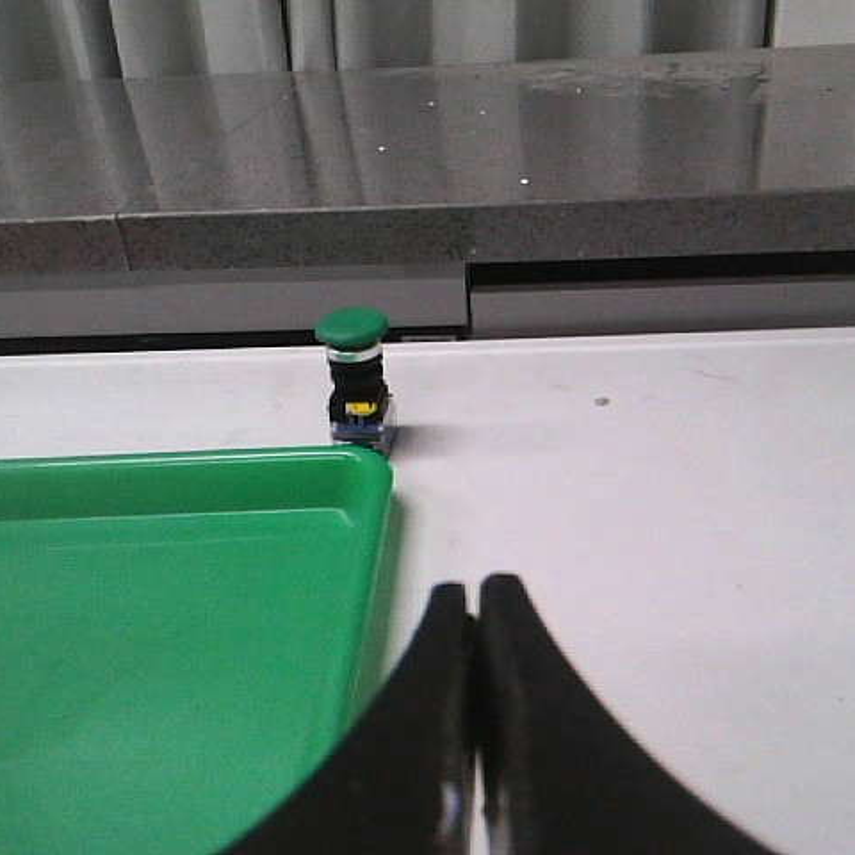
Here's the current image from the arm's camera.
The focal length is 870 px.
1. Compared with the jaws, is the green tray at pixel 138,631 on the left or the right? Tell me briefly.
Left, judging by the image.
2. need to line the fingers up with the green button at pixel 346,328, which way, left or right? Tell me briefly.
left
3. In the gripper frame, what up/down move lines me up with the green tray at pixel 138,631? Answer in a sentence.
The up/down move of the end effector in its own frame that lines it up with the green tray at pixel 138,631 is 14.8 cm down.
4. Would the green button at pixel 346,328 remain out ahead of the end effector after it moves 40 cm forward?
no
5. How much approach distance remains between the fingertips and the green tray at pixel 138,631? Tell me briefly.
Approx. 21.6 cm.
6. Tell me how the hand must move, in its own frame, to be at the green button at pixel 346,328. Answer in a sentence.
Move the gripper 6.9 cm left, 4.9 cm down and 33.6 cm forward.
